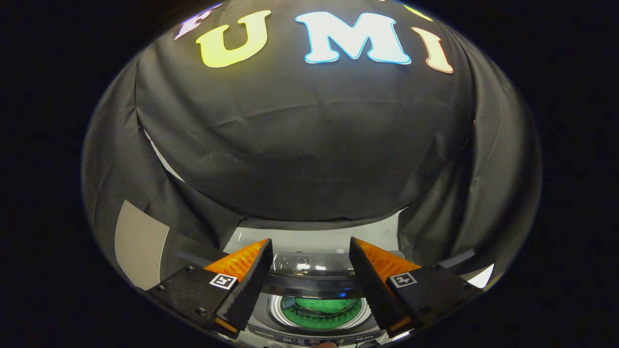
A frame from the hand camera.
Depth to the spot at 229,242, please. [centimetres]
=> 98.1 centimetres
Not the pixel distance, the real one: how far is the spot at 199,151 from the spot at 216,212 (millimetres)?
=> 495 millimetres
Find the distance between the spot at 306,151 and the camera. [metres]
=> 0.664 metres
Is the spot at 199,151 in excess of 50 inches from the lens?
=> no
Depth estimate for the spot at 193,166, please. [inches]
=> 27.2 inches
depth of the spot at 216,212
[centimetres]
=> 90.1 centimetres
